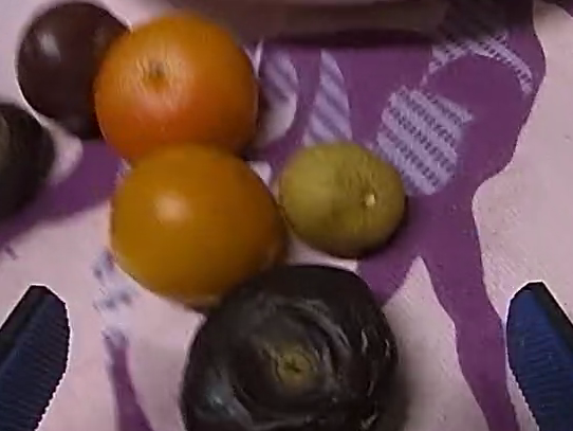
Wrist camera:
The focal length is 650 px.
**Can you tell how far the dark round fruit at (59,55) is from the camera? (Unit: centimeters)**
17.7 centimeters

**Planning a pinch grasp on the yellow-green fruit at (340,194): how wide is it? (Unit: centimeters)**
2.9 centimeters

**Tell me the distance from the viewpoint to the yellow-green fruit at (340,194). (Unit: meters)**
0.140 meters

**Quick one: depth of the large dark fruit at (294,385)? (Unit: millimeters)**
115 millimeters

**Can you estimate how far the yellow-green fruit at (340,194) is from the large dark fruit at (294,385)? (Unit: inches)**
1.7 inches

